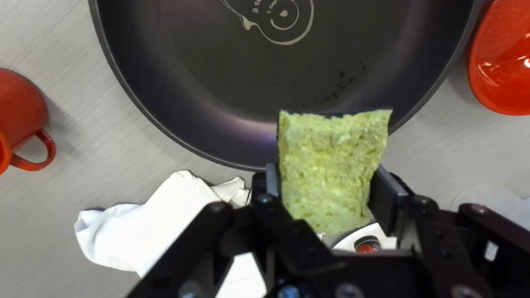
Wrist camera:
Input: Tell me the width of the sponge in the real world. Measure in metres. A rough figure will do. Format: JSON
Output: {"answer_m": 0.05}
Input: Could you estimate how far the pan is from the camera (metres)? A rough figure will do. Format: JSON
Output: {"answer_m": 0.33}
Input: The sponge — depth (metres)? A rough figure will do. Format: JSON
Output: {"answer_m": 0.14}
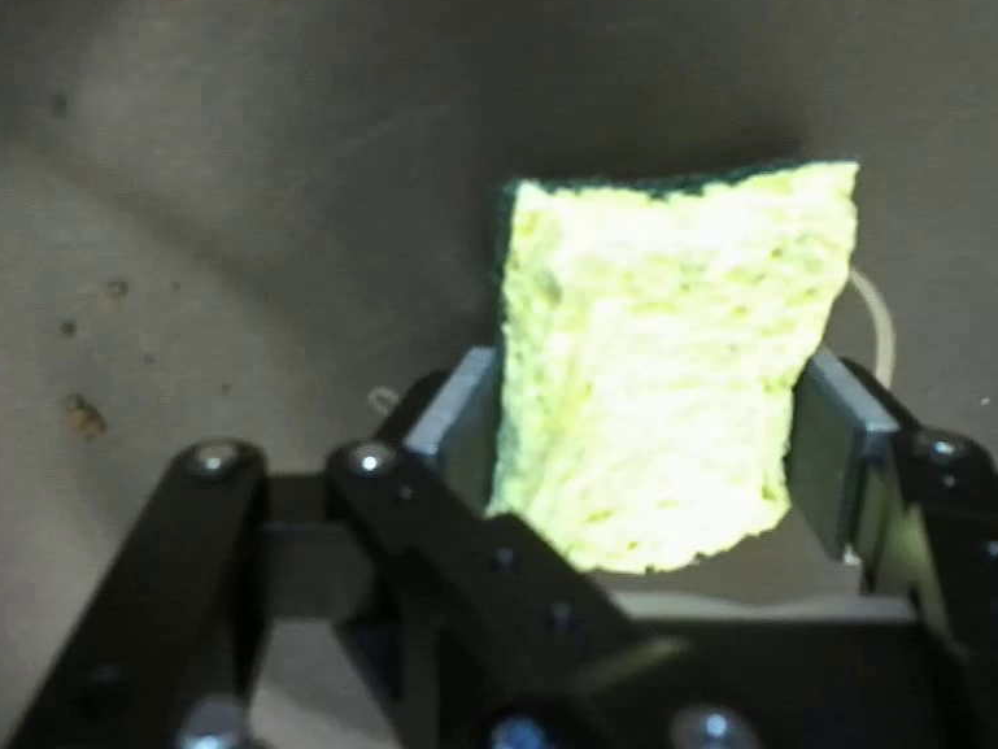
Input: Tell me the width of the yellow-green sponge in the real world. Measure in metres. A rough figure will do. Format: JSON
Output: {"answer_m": 0.05}
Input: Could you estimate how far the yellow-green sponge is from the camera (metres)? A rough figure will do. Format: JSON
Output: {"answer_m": 0.14}
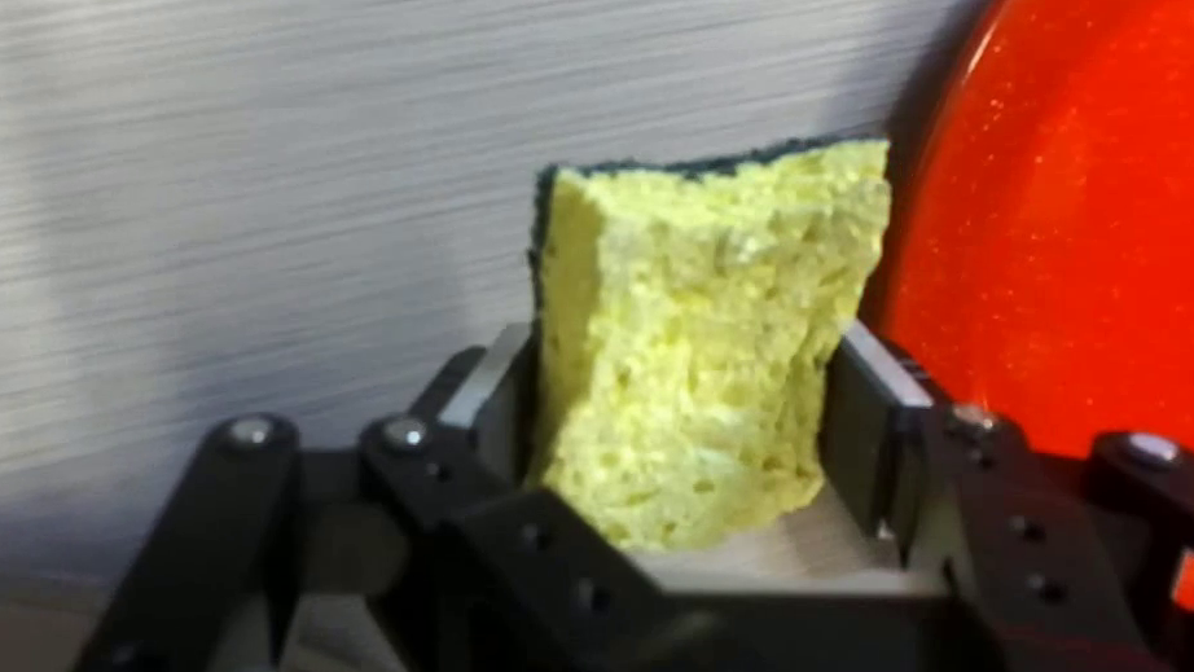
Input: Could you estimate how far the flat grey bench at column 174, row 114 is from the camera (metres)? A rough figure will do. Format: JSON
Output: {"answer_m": 0.18}
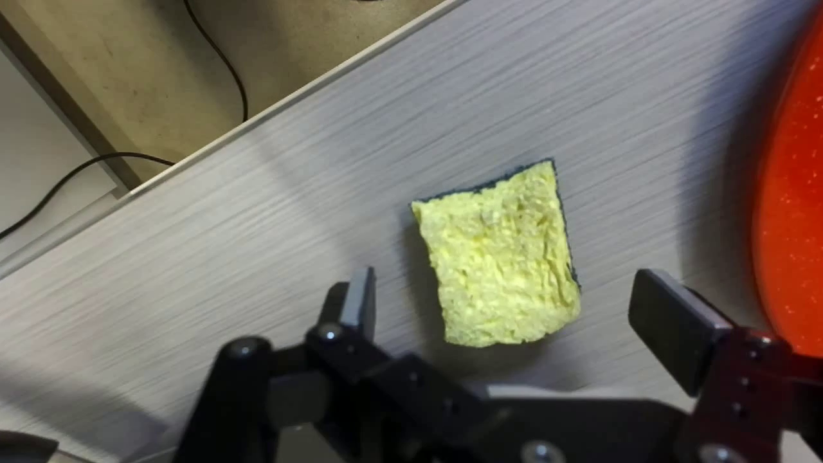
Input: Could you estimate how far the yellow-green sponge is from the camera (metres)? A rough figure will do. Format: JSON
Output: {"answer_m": 0.17}
